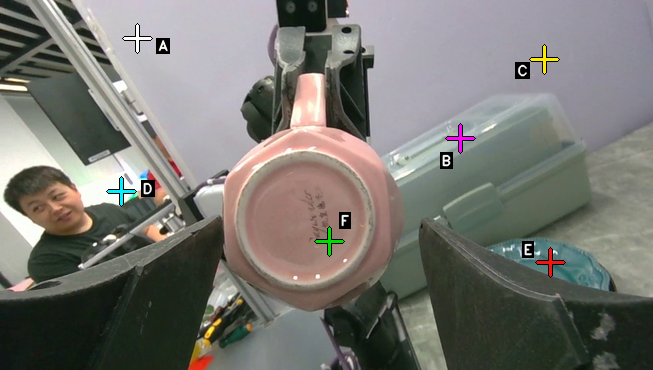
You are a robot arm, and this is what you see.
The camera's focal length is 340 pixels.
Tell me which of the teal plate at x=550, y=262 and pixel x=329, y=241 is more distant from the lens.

the teal plate at x=550, y=262

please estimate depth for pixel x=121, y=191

~392.2 cm

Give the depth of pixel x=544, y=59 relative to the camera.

~69.6 cm

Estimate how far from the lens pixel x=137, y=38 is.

~71.4 cm

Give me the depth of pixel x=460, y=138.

~56.0 cm

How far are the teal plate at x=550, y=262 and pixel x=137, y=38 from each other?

~87.8 cm

